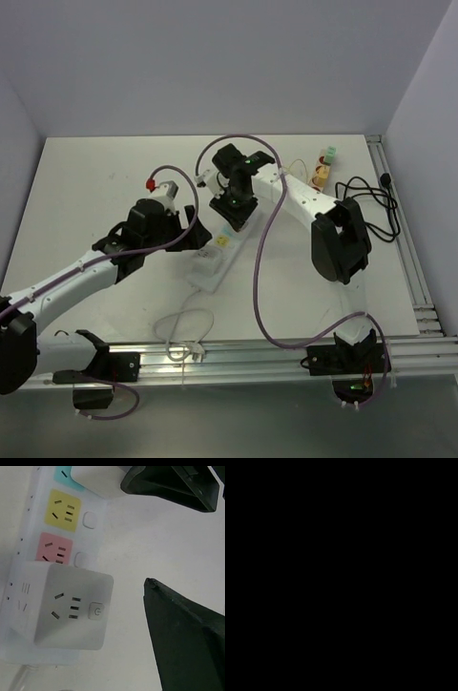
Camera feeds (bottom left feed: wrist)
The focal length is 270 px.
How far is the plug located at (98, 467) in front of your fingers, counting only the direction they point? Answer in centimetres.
approximately 11.2 cm
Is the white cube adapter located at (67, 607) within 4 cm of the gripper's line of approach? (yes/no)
no
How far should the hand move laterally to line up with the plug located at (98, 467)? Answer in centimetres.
2.0 cm to the right
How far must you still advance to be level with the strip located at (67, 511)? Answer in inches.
approximately 4.5 in
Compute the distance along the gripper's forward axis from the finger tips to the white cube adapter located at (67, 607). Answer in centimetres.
approximately 1.2 cm
